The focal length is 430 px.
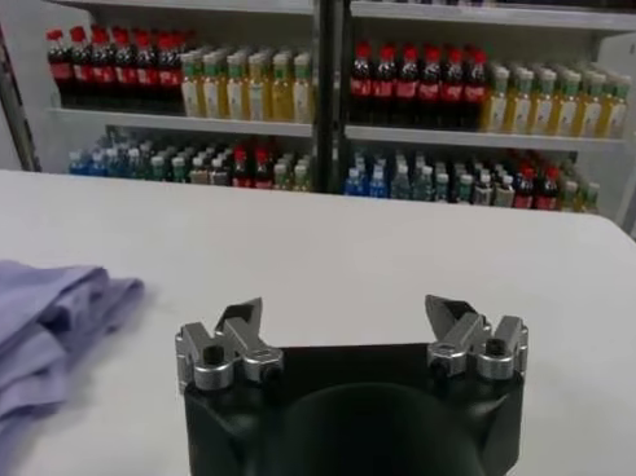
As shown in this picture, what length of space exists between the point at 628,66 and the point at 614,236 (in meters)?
1.092

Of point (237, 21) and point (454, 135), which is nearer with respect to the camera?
point (454, 135)

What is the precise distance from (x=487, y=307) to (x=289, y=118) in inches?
45.48

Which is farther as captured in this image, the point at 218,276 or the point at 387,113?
the point at 387,113

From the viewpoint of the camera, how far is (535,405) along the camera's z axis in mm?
288

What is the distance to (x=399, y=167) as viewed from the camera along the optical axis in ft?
4.661

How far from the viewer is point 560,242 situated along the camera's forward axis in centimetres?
50.8

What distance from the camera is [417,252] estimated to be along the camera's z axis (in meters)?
0.484

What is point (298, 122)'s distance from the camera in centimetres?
140.7

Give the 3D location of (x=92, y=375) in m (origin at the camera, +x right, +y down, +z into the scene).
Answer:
(-0.162, 0.099, 0.322)

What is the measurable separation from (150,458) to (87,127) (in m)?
1.778

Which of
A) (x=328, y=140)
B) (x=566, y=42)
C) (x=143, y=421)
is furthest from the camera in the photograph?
(x=566, y=42)

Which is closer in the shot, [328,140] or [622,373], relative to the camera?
[622,373]

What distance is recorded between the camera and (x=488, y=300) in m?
0.400

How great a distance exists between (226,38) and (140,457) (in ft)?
5.344

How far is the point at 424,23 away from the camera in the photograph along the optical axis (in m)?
1.479

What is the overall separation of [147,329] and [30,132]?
141.8cm

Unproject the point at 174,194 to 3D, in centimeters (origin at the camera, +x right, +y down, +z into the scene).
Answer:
(-20.4, -6.2, 63.5)

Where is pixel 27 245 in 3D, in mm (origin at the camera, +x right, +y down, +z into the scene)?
(-317, 8, 498)

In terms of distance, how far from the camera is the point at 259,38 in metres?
1.604

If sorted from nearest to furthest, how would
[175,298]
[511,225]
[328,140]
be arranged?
[175,298] < [511,225] < [328,140]

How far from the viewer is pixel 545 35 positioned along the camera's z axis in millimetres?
1466

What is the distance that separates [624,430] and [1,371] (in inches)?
16.14
